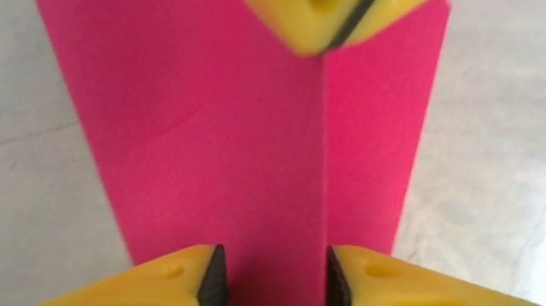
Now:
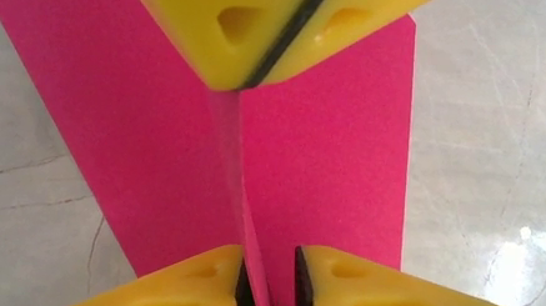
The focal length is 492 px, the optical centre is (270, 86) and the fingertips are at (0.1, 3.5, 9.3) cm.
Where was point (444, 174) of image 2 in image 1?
[497, 102]
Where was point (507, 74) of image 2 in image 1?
out of view
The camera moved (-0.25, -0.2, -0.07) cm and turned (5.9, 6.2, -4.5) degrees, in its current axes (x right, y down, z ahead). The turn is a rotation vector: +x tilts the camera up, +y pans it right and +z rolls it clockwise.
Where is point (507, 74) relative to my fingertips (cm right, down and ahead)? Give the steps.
Match in image 1: out of view, so can't triangulate
Estimated depth ~ 13.5 cm
Right of the camera = (x - centre x) * depth / focal length = (507 - 270) * 13.5 / 492 = 6.5 cm
Down from the camera = (y - centre y) * depth / focal length = (74 - 86) * 13.5 / 492 = -0.3 cm
From the fingertips = (right, down, depth) - fingertips = (6.5, -0.3, 13.5) - (0.1, 3.5, 9.3) = (6.4, -3.8, 4.2) cm
If I closed now, would that point be between the fingertips? no
